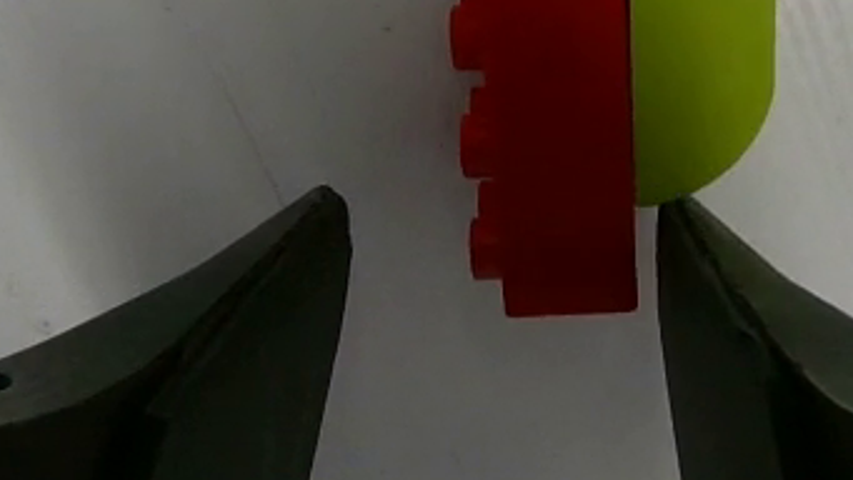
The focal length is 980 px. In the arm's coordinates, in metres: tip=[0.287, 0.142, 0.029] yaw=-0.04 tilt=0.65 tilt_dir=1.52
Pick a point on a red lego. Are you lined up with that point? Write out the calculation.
Red lego: at (544, 13)
Going straight down, the gripper lands at: (499, 210)
Error right in the image ≈ 0.006 m
Error up in the image ≈ 0.032 m
Image right, in the arm's axes = (cos(yaw), sin(yaw)) = (cos(-0.04), sin(-0.04)) = (0.999, -0.040)
Image up, in the arm's axes = (-sin(yaw), cos(yaw)) = (0.040, 0.999)
Move = error right * image right + error up * image up = 0.006 * (0.999, -0.040) + 0.032 * (0.040, 0.999) = (0.007, 0.032) m
New position = tip + move = (0.287, 0.142) + (0.007, 0.032) = (0.294, 0.174) m
Distance to move = sqrt(0.007^2 + 0.032^2) = 0.033 m
Lined up (within 0.02 m)? 0.033 >= 0.02, so no
